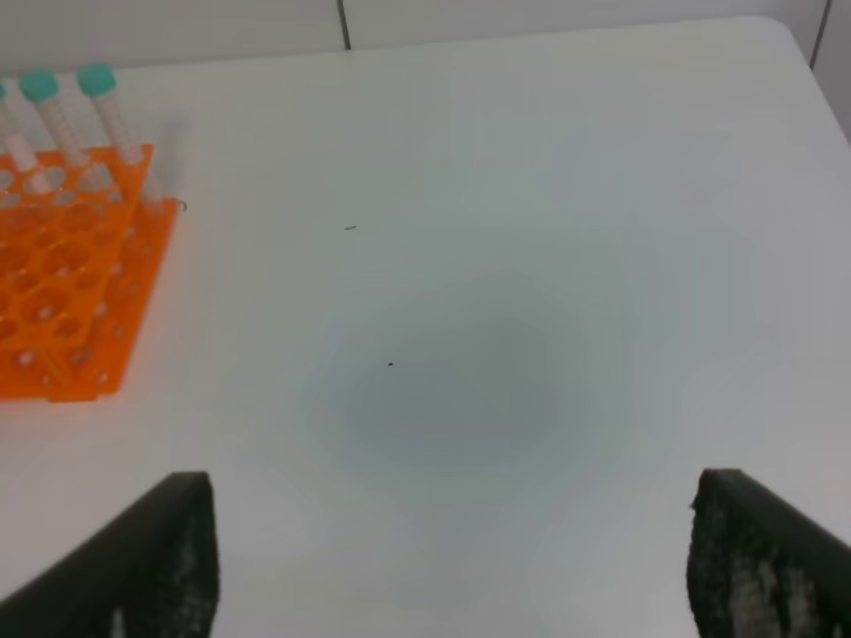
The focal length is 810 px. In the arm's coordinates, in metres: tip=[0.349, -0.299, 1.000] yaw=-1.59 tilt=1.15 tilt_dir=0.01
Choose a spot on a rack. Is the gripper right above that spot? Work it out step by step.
Rack: at (67, 294)
Going straight down, the gripper lands: below the image
Error right in the image ~ -0.206 m
Error up in the image ~ 0.267 m
Image right, in the arm's axes = (cos(yaw), sin(yaw)) = (cos(-1.59), sin(-1.59)) = (-0.019, -1.000)
Image up, in the arm's axes = (-sin(yaw), cos(yaw)) = (1.000, -0.019)
Move = error right * image right + error up * image up = -0.206 * (-0.019, -1.000) + 0.267 * (1.000, -0.019) = (0.271, 0.201) m
New position = tip + move = (0.349, -0.299) + (0.271, 0.201) = (0.620, -0.098) m
Length of the move = sqrt(0.271**2 + 0.201**2) = 0.337 m
Lined up (within 0.02 m)? 0.337 >= 0.02, so no
